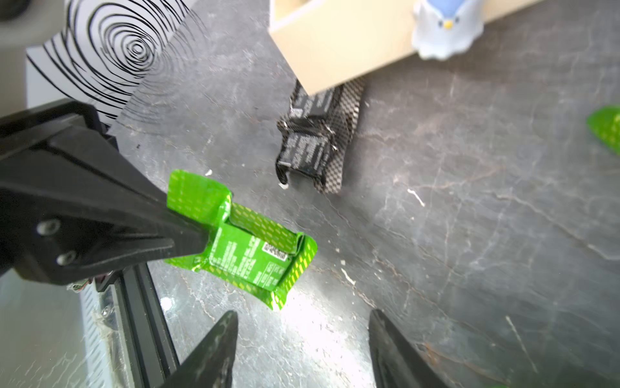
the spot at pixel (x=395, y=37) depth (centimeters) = 12.2
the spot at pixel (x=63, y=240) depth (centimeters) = 10.2
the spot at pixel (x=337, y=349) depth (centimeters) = 15.2
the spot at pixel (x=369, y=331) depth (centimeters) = 9.5
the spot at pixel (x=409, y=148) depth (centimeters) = 16.9
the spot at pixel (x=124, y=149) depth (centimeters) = 41.0
